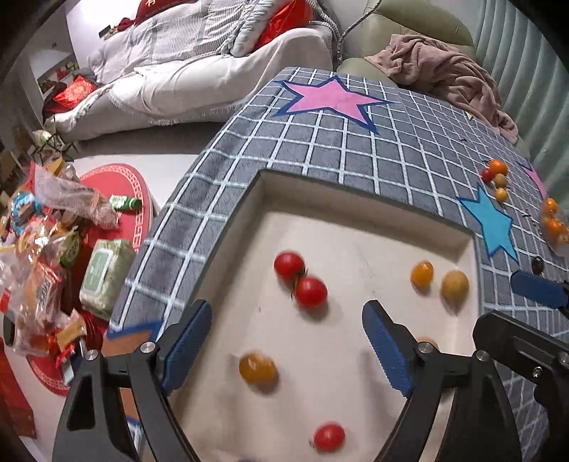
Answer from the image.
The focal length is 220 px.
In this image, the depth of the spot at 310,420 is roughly 112 millimetres.
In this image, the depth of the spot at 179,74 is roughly 739 millimetres.
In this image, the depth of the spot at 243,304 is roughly 155 millimetres.
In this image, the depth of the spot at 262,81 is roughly 685 millimetres.
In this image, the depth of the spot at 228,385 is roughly 125 millimetres.
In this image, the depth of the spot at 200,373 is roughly 128 millimetres.
